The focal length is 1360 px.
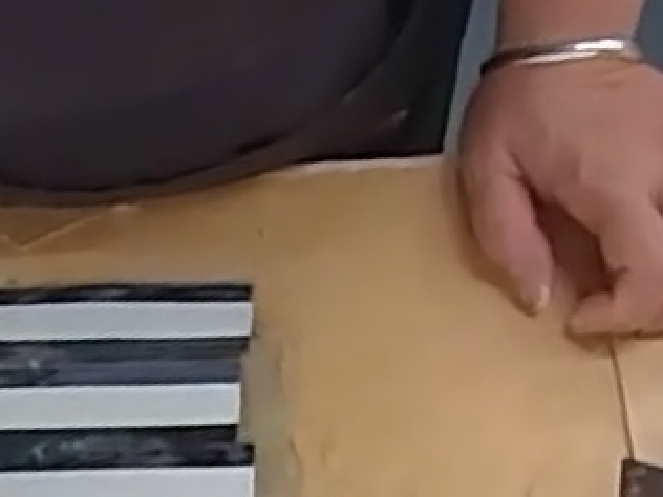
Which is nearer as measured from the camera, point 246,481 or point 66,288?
point 246,481

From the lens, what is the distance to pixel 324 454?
45.2 cm

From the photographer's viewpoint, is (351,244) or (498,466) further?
(351,244)

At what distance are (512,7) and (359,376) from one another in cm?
14.7

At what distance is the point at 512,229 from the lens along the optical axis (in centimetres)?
47.7

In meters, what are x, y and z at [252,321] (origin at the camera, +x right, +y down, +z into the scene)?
(-0.028, 0.026, 0.481)

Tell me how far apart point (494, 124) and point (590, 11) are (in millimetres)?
52

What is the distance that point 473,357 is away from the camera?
0.474 m

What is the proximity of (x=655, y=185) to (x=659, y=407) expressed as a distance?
0.074 meters

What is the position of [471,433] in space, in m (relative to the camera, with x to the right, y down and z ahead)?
(0.046, 0.062, 0.457)

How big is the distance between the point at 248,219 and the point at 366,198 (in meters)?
0.045

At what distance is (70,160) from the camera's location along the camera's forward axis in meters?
0.442

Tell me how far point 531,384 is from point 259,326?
9.6 centimetres

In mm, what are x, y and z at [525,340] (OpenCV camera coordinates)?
(67, 32, 478)

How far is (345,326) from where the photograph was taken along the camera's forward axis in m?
0.480

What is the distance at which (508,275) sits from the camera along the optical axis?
0.483 m

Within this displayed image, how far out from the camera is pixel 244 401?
1.514ft

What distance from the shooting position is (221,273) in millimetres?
492

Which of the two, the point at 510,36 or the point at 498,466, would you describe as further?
the point at 510,36

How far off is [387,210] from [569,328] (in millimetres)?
80

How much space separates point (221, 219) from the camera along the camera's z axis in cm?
50.2
